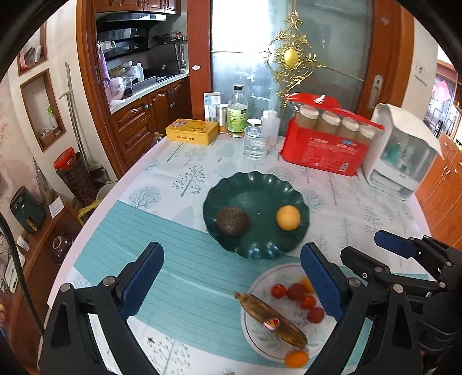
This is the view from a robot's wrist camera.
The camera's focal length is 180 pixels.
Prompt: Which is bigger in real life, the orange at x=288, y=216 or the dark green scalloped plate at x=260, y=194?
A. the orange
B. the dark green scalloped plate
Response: B. the dark green scalloped plate

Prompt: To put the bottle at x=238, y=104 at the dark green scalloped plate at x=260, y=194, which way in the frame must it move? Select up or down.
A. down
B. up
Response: A. down

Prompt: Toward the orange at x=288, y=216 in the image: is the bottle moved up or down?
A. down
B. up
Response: A. down

